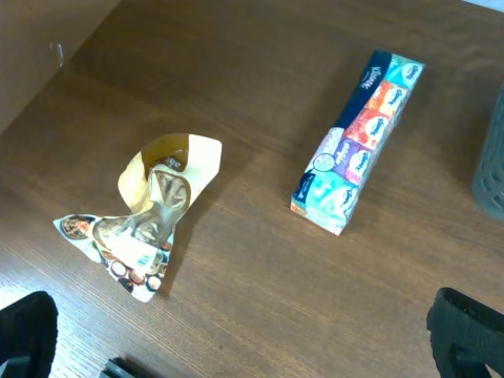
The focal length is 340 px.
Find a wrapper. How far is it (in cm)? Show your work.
Position in the image: (126, 242)
Edges: (100, 262), (206, 137)
Span in pixels = √((206 − 100)² + (262 − 137)²) = 164 px
Actual span ≈ 19.9 cm
Depth = focal length × actual span ÷ span in pixels = 340 × 19.9 ÷ 164 = 41.3 cm
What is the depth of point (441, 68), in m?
0.533
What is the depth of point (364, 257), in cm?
43.0
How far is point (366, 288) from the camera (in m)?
0.416
